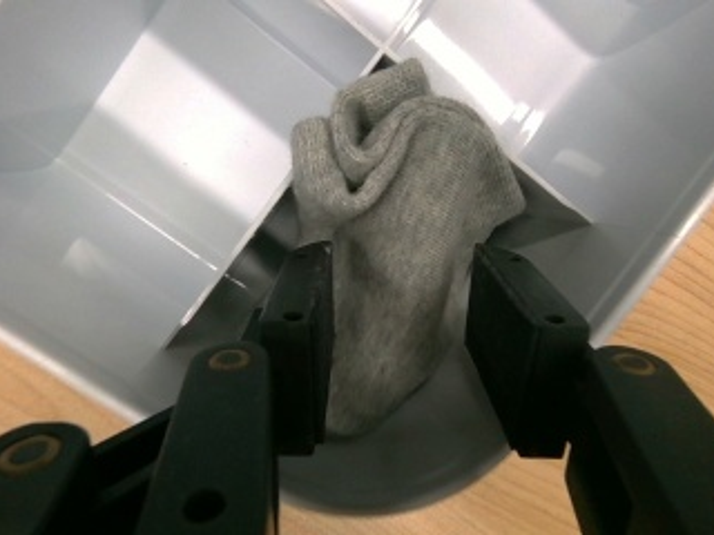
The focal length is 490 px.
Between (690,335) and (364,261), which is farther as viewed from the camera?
(690,335)

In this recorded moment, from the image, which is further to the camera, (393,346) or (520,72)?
(520,72)

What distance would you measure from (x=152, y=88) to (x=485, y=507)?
18.3 centimetres

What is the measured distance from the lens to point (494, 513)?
0.18 meters

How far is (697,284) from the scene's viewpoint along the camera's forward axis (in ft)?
0.57

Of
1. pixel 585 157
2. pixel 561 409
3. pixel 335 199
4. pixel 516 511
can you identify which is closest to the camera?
pixel 561 409

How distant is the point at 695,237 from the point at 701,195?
0.10 metres

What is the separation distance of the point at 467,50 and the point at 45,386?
0.17m

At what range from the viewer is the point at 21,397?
0.512 feet

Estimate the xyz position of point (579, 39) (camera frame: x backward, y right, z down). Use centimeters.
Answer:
(-15.7, 7.3, -7.5)

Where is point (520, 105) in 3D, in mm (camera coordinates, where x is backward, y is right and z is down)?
(-158, 54, -53)

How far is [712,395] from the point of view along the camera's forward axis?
18.3 centimetres

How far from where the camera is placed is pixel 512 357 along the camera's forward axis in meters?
0.07

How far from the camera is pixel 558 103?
159 millimetres

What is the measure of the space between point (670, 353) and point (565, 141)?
3.63 inches

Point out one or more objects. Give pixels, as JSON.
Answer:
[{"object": "white divided tray", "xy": [59, 235]}, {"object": "crumpled grey sock", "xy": [404, 186]}]

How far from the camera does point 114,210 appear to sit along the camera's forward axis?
5.83 inches

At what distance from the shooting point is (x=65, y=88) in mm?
129
